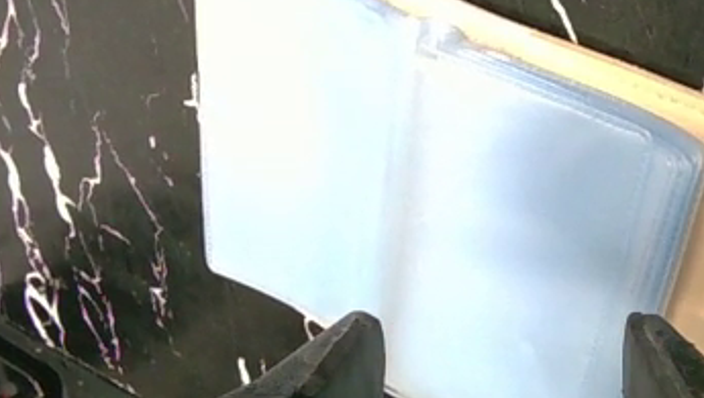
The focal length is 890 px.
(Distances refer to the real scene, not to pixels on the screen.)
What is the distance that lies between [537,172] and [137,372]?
9.14 inches

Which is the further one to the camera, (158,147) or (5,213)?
(5,213)

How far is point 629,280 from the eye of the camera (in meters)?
0.165

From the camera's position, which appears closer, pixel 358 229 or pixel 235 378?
pixel 358 229

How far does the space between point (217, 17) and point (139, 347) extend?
16.0 cm

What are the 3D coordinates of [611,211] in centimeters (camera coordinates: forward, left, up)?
(16.3, -4.9, -0.2)

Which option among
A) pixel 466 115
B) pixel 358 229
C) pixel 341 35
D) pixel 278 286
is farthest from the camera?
pixel 278 286

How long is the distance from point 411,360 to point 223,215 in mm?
70

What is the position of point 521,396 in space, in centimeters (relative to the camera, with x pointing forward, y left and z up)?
(20.0, -3.9, -4.6)

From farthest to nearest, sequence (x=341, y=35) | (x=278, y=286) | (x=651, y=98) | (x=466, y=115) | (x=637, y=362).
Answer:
(x=278, y=286), (x=341, y=35), (x=466, y=115), (x=651, y=98), (x=637, y=362)

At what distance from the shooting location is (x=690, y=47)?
152 mm

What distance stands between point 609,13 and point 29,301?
315 millimetres

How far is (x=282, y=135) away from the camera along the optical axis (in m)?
0.229

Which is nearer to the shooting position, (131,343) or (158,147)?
(158,147)

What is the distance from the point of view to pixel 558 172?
16.9 centimetres

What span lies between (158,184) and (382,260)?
4.17 inches

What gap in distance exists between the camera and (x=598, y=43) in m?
0.166

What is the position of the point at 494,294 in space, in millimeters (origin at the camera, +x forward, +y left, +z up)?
(194, -32, -21)

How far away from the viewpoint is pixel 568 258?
0.175 metres

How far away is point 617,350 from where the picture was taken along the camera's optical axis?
0.175 metres

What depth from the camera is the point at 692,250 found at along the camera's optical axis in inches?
6.24

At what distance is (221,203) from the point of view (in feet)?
0.842

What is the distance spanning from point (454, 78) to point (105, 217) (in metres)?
0.187
